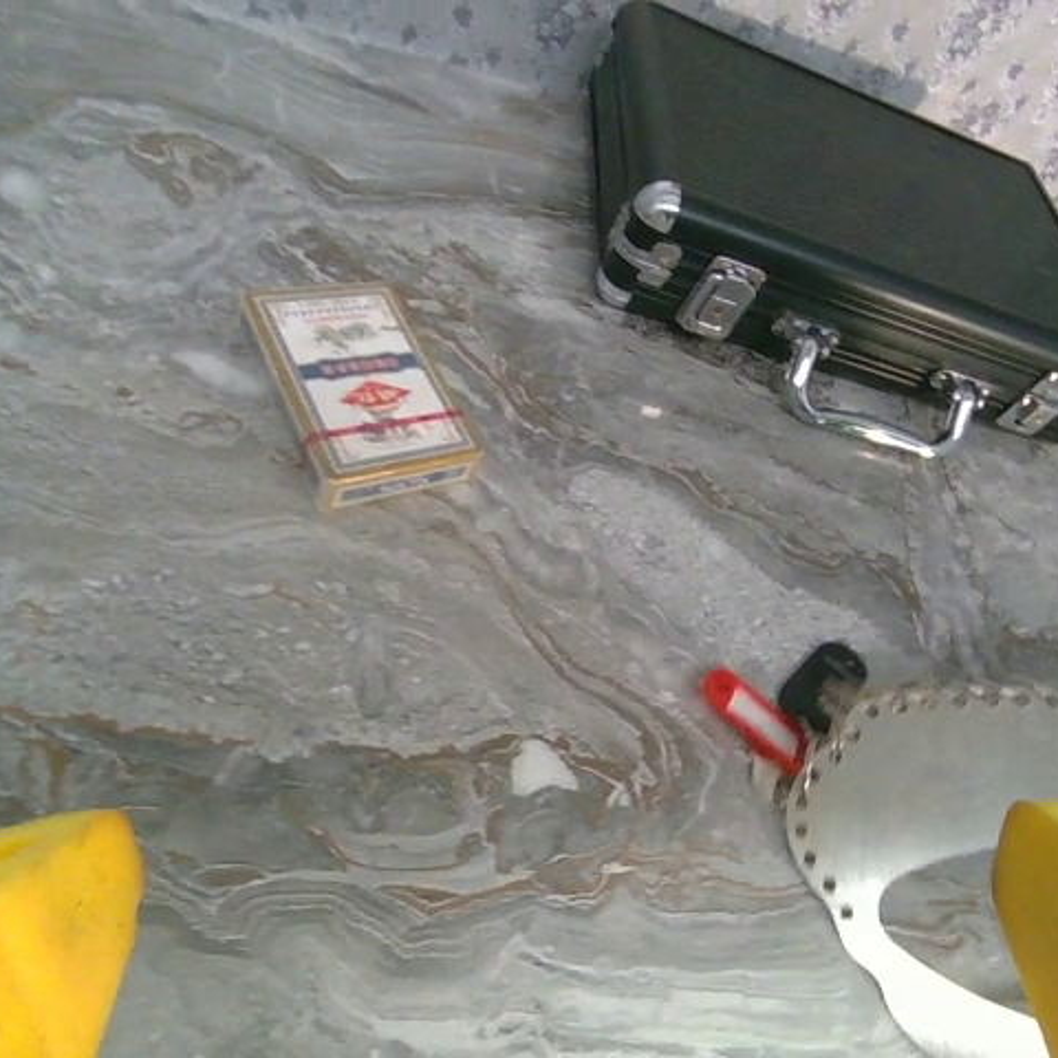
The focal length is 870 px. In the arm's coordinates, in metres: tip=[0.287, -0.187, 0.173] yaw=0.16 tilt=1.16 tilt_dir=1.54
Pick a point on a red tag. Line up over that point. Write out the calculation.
Red tag: at (776, 737)
Going straight down, the gripper lands at: (316, 1049)
Gap right in the image ~ 0.141 m
Gap up in the image ~ 0.101 m
Image right, in the arm's axes = (cos(yaw), sin(yaw)) = (cos(0.16), sin(0.16)) = (0.987, 0.159)
Image up, in the arm's axes = (-sin(yaw), cos(yaw)) = (-0.159, 0.987)
Move = gap right * image right + gap up * image up = 0.141 * (0.987, 0.159) + 0.101 * (-0.159, 0.987) = (0.123, 0.122) m
New position = tip + move = (0.287, -0.187) + (0.123, 0.122) = (0.410, -0.065) m
Length of the move = sqrt(0.123**2 + 0.122**2) = 0.173 m
Lined up already (within 0.02 m)? 0.173 >= 0.02, so no
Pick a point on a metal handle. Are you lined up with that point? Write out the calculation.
Metal handle: at (812, 342)
Going straight down, the gripper lands at: (316, 1049)
Gap right in the image ~ 0.175 m
Gap up in the image ~ 0.292 m
Image right, in the arm's axes = (cos(yaw), sin(yaw)) = (cos(0.16), sin(0.16)) = (0.987, 0.159)
Image up, in the arm's axes = (-sin(yaw), cos(yaw)) = (-0.159, 0.987)
Move = gap right * image right + gap up * image up = 0.175 * (0.987, 0.159) + 0.292 * (-0.159, 0.987) = (0.126, 0.316) m
New position = tip + move = (0.287, -0.187) + (0.126, 0.316) = (0.413, 0.129) m
Length of the move = sqrt(0.126**2 + 0.316**2) = 0.340 m
Lined up (within 0.02 m)? 0.340 >= 0.02, so no
